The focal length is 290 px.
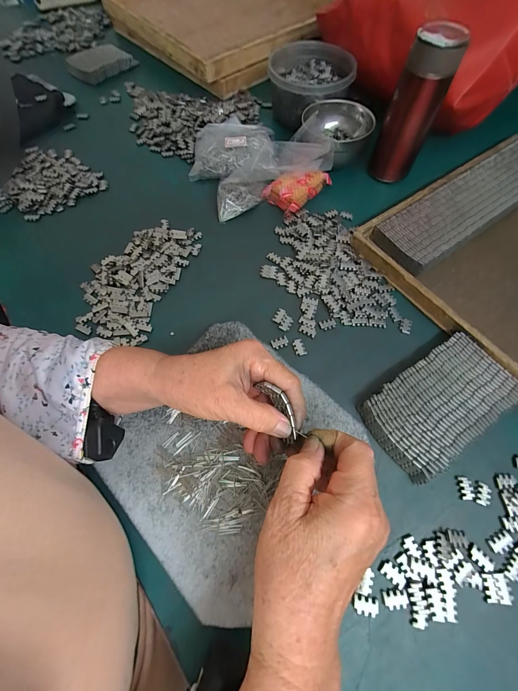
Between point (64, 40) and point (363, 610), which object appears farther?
point (64, 40)

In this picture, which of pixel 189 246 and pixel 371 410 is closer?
pixel 371 410

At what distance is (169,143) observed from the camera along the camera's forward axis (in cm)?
49.6

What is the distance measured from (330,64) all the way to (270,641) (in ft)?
2.542

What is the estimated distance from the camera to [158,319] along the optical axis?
0.350 meters

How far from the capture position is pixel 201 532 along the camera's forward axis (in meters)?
0.247

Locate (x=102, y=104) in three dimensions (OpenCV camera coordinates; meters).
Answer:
(-0.315, -0.483, 0.572)

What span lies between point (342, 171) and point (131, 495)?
21.00 inches

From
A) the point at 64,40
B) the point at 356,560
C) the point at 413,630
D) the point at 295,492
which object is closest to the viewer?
the point at 356,560

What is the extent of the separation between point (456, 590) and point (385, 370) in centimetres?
19.7

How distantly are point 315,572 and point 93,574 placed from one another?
15.5cm

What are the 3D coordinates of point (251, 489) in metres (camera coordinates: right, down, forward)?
(-0.007, 0.132, 0.260)

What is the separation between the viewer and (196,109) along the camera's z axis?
1.700 ft

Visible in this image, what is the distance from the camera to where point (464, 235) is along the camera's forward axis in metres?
0.379

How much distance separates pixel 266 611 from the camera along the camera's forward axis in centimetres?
15.0

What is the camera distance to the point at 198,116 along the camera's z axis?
0.508m

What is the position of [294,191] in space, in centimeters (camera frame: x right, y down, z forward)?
(5.1, -22.4, 41.5)

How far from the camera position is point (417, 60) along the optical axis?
0.327m

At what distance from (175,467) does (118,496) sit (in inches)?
2.16

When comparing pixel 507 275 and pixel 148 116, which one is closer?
pixel 507 275

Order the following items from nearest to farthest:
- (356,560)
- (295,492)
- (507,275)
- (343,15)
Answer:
1. (356,560)
2. (295,492)
3. (507,275)
4. (343,15)

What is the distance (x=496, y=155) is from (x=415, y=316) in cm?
33.6

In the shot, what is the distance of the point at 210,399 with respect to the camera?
8.33 inches
